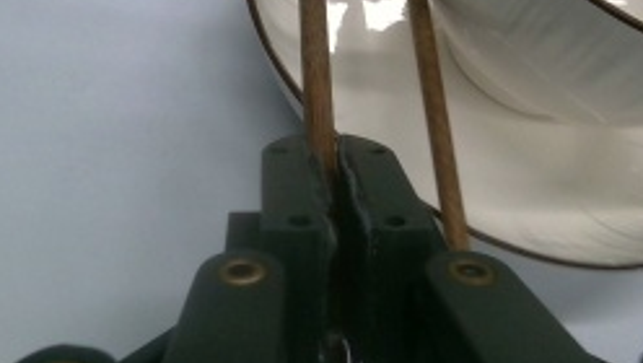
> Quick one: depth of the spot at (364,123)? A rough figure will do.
7 inches or so.
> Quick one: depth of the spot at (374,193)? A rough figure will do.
3 inches or so.
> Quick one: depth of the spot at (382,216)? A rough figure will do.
3 inches or so.
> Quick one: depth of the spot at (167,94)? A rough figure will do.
7 inches or so.
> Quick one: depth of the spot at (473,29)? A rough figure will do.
7 inches or so.
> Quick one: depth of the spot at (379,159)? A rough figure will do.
4 inches or so.
